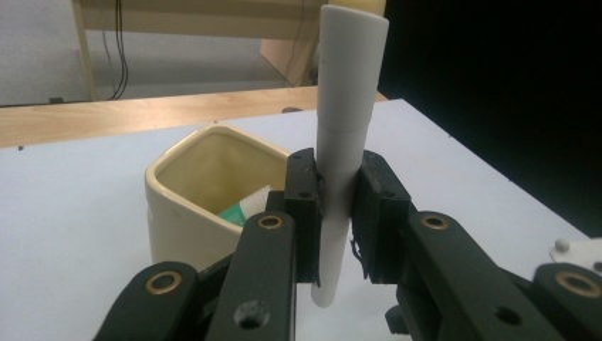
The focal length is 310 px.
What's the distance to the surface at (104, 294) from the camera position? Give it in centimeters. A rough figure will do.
around 22 centimeters
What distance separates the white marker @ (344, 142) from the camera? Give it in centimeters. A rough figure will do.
around 9 centimeters
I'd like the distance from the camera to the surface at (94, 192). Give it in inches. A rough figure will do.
around 11 inches
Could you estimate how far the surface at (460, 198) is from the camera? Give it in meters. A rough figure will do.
around 0.43 meters
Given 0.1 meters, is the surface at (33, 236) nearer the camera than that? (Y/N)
N
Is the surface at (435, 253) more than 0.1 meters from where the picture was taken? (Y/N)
N
